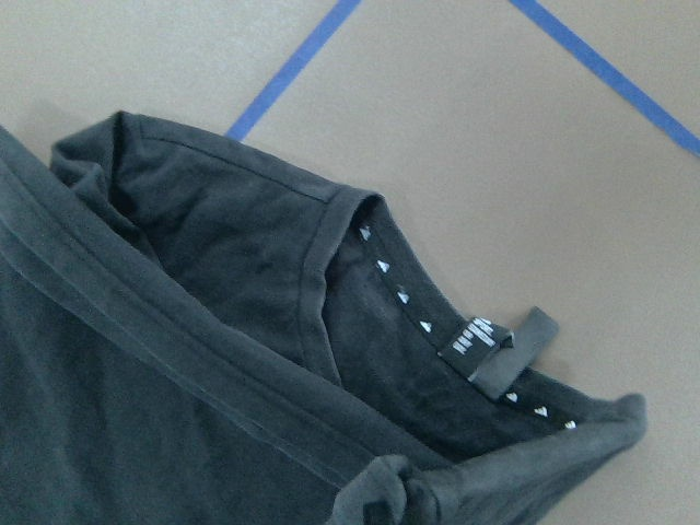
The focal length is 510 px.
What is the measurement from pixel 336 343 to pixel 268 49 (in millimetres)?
174

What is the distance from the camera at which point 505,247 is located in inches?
11.15

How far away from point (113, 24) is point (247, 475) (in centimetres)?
27.2

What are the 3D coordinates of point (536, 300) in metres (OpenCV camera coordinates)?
(0.103, 0.022, 0.282)

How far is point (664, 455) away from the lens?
0.907 ft

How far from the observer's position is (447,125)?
28.6cm

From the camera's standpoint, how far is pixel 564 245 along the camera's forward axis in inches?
11.08

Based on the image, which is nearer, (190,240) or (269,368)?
(269,368)

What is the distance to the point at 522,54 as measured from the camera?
0.932ft

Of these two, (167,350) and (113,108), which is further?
(113,108)

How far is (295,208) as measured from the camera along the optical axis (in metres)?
0.280

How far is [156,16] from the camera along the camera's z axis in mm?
298

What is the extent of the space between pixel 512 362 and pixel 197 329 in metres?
0.168

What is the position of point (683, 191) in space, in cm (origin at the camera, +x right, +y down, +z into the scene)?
(18.3, -3.8, 27.8)

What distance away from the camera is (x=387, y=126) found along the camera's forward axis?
28.8 centimetres

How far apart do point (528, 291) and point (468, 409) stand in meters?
0.073

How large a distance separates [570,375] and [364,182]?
0.516 ft

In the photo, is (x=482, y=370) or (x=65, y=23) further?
(x=65, y=23)

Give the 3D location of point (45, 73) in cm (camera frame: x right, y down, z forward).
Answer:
(-18.3, -11.2, 30.2)

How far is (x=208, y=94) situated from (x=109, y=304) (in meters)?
0.131

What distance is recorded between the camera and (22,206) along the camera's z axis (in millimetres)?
268
